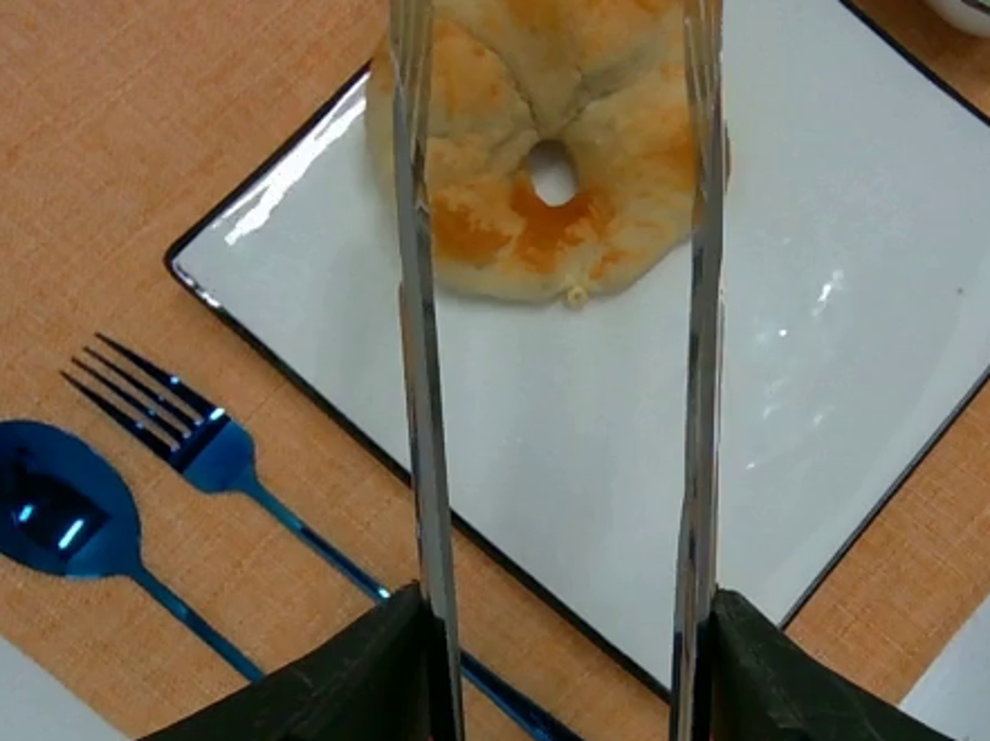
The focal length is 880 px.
**With columns numbered from the left edge, is the column shift that would bring the blue spoon at pixel <23, 506> to the centre positive or negative?
A: negative
B: positive**
B

**Would panning the wrist camera slightly left bring the orange placemat at pixel <156, 160> nearer the image centre?
A: yes
B: no**
A

